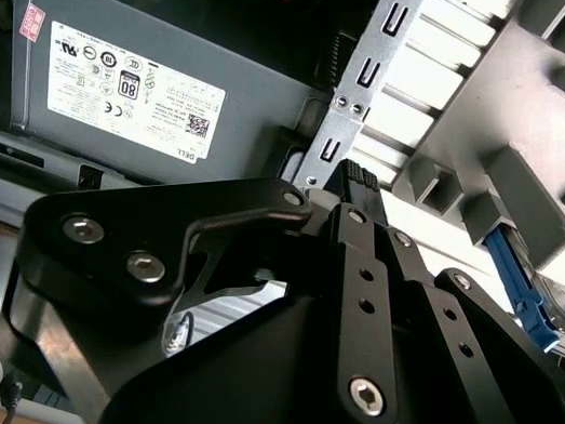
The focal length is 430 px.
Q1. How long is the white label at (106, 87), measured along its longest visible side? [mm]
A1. 77 millimetres.

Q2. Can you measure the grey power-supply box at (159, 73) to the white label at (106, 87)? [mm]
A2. 27 millimetres.

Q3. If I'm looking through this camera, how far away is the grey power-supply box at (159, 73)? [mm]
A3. 190 millimetres.

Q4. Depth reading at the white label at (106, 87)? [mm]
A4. 194 millimetres.

